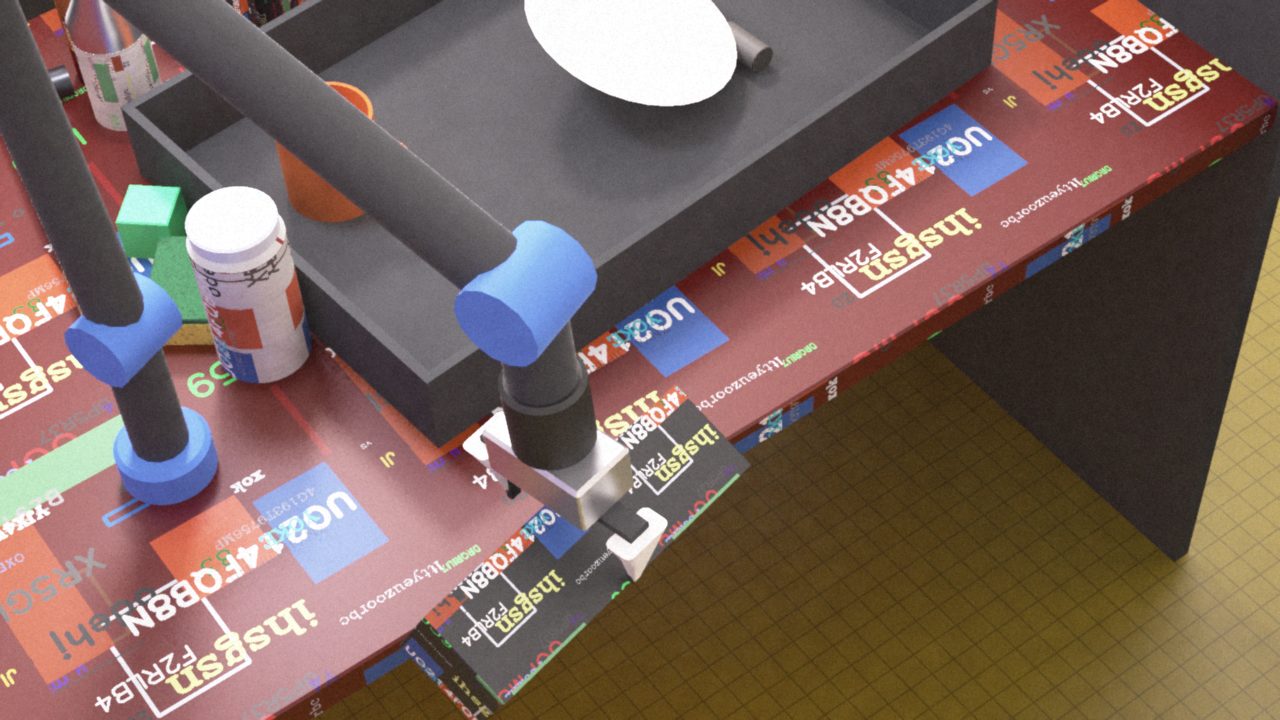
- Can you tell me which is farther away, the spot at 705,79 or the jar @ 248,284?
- The spot at 705,79.
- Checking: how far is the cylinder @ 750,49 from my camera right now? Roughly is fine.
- Roughly 1.8 m.
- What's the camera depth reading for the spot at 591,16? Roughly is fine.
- Roughly 1.8 m.
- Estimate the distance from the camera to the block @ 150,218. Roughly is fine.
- Roughly 1.7 m.
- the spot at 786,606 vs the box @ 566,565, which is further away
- The spot at 786,606.
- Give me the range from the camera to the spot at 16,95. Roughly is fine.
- Roughly 1.3 m.
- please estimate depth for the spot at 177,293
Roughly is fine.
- Roughly 1.7 m.
